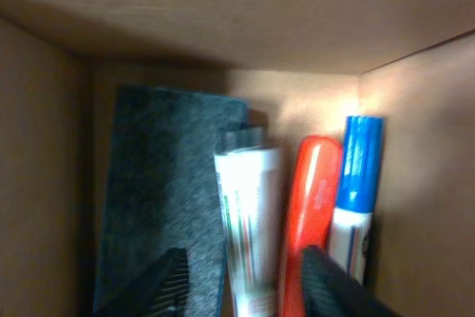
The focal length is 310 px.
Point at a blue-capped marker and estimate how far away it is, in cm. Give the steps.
Location: (351, 219)
Opposite edges: (337, 194), (375, 200)
Size in the image = √((375 - 337)² + (200 - 194)²) = 38 px
Real size ≈ 1.5 cm
Depth = focal length · real size / size in the image = 310 · 1.5 / 38 = 12.2 cm
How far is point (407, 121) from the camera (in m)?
0.12
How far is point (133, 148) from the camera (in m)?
0.12
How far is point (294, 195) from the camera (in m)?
0.14
